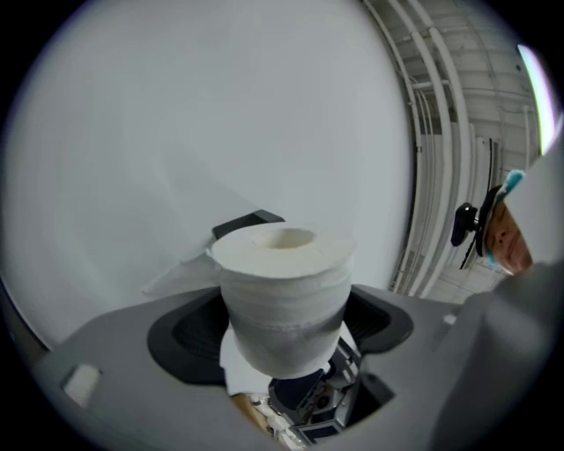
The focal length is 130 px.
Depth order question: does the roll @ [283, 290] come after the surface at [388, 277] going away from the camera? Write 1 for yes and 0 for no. 0
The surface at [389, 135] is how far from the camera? Approximately 47.3 centimetres.
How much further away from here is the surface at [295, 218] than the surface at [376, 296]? 23.1 centimetres farther.
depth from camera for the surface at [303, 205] 29.5 centimetres, roughly.
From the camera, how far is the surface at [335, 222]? Looks like 37.0 centimetres.
